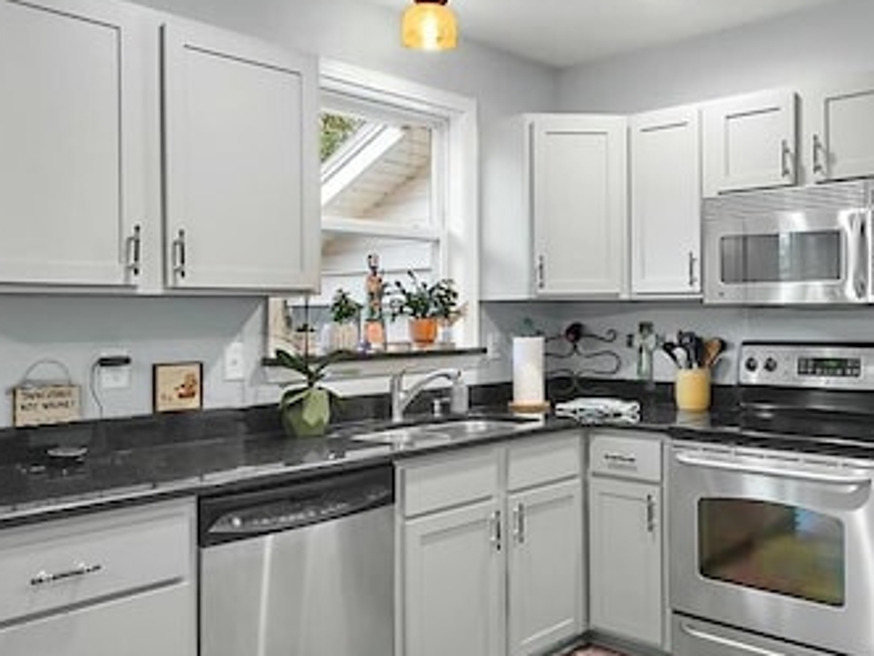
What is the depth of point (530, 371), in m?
3.760
